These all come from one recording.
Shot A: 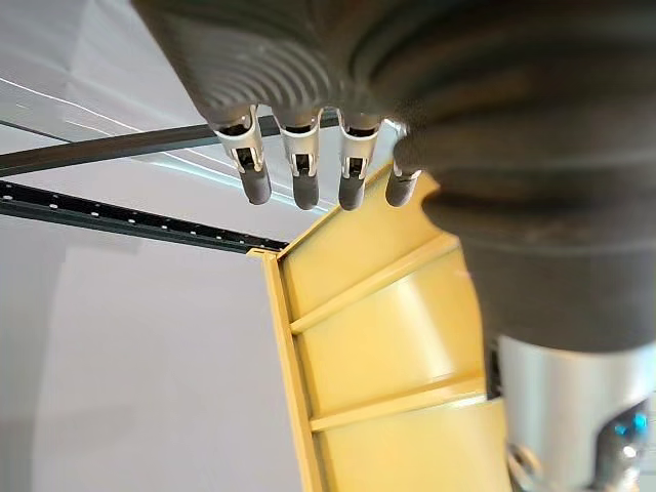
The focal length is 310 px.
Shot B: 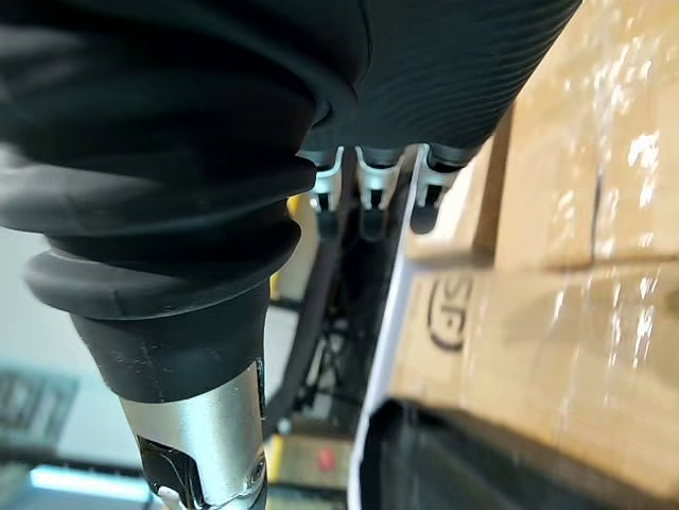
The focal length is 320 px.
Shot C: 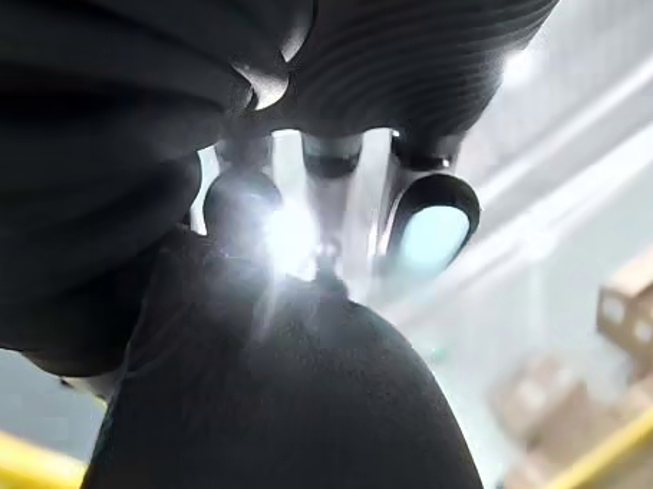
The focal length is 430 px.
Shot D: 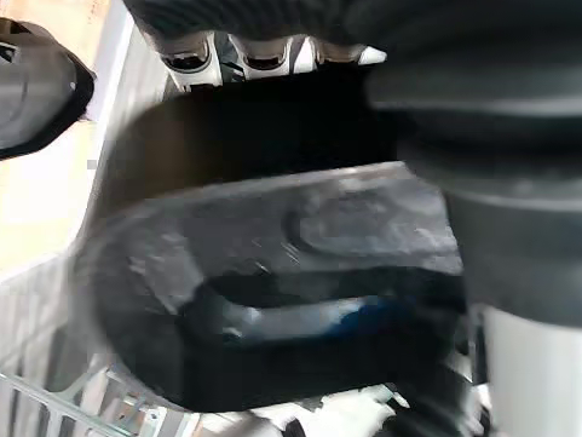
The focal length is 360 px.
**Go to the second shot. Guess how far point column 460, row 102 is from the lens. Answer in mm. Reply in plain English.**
That's 88 mm.

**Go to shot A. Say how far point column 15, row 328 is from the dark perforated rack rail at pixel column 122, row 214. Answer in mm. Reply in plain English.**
Looks like 361 mm.

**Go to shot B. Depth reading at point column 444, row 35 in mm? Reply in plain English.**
Point column 444, row 35 sits about 63 mm away.

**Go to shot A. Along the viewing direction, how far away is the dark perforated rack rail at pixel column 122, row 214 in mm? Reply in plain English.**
Depth: 517 mm.

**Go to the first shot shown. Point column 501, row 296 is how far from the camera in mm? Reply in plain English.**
Approximately 67 mm.

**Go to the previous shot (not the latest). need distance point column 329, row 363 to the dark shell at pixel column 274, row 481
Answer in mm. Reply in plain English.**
Roughly 22 mm.

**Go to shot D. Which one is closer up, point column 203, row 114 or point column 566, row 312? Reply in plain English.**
Point column 566, row 312 is in front.

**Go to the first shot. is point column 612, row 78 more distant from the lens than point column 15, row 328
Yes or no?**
No

